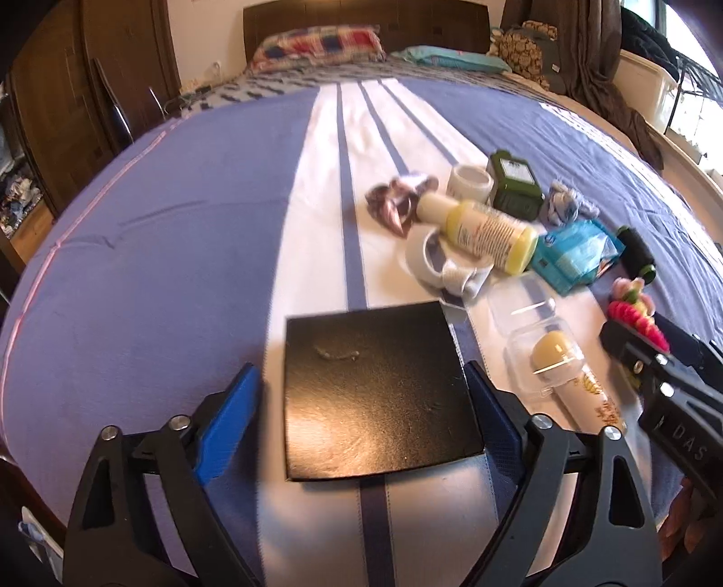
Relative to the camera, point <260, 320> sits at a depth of 14.2 cm.
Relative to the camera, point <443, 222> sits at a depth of 16.6 cm.
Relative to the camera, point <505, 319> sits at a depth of 13.4 cm.
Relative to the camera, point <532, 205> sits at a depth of 17.6 cm.
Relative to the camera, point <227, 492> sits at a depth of 8.5 cm.
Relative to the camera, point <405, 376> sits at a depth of 9.9 cm.
